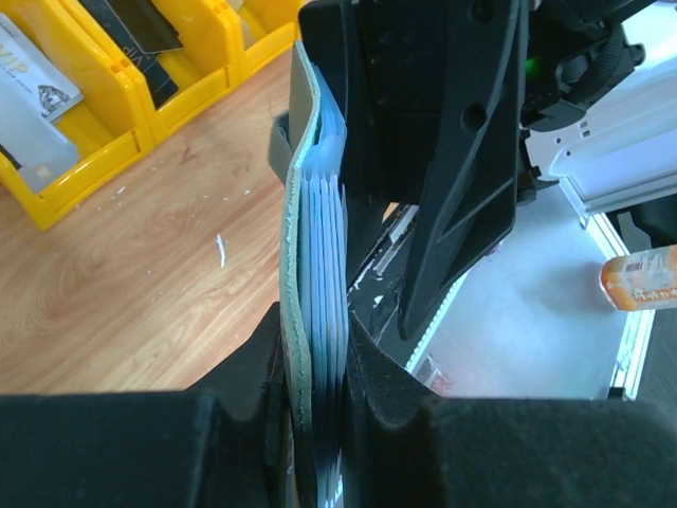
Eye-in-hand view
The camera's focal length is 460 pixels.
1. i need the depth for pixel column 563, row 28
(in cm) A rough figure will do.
23 cm
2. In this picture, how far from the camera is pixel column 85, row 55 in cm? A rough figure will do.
35 cm
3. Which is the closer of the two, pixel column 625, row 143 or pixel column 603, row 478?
pixel column 603, row 478
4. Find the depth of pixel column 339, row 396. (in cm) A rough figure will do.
11 cm
